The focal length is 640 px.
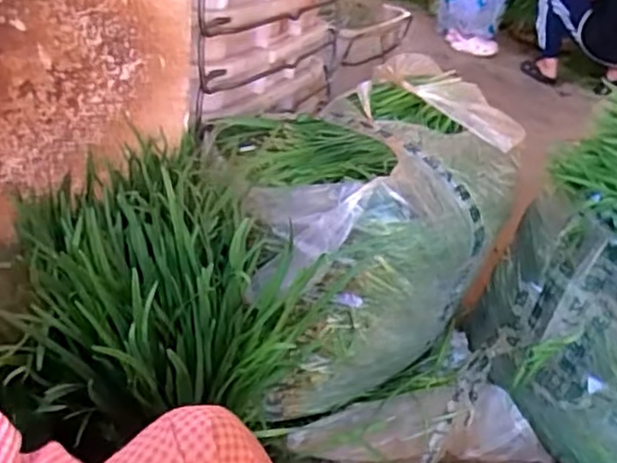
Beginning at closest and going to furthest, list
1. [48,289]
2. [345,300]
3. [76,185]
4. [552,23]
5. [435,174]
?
[48,289], [76,185], [345,300], [435,174], [552,23]

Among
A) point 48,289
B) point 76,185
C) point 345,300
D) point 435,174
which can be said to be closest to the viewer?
point 48,289

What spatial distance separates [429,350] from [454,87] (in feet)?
1.410

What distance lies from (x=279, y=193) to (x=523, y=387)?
0.487 metres

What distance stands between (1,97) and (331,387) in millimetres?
553

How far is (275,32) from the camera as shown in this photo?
3.265 feet

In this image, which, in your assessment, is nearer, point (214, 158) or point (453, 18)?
point (214, 158)

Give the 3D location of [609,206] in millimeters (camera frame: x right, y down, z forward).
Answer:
(388, -32, 795)

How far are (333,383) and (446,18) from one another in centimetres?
214.2

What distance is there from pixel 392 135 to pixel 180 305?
40.6 cm

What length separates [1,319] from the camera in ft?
1.999

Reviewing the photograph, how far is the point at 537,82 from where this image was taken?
248.7 cm

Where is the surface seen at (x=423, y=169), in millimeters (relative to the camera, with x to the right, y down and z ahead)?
(165, -87, 893)

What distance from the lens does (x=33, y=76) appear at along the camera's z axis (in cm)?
63.5

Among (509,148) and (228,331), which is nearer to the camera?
(228,331)

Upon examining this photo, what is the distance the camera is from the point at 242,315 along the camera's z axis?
76.0cm

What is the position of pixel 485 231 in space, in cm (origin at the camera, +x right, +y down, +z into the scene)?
(26.9, 0.0, 94.4)

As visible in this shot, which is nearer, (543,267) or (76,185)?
(76,185)

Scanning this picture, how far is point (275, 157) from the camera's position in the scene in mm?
841

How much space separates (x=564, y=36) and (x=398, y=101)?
1713 millimetres

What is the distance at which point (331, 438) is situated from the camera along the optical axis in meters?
0.901

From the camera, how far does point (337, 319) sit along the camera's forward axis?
0.832 m

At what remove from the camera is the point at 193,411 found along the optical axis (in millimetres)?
525
